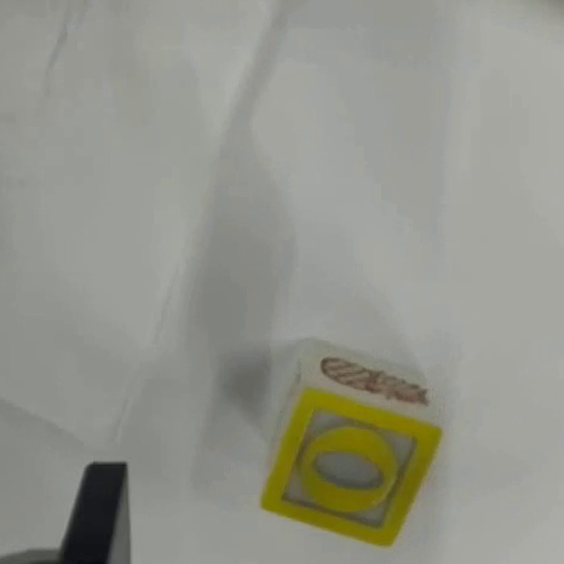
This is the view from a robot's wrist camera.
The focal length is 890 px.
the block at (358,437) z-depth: 181mm
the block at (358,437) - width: 32mm
